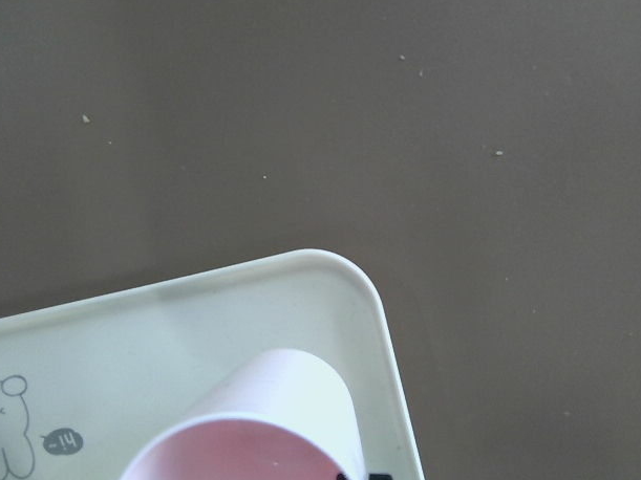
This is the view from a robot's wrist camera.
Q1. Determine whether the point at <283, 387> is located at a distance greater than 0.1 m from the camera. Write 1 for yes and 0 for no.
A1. 1

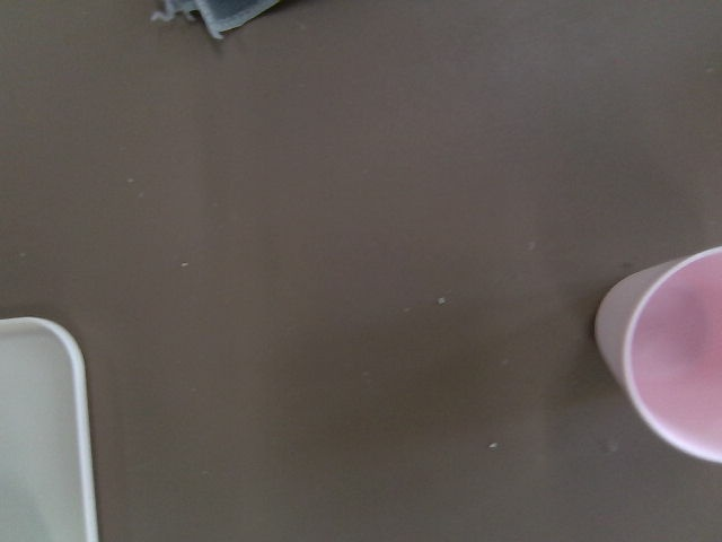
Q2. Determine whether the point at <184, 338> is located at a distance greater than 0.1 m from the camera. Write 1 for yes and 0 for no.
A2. 1

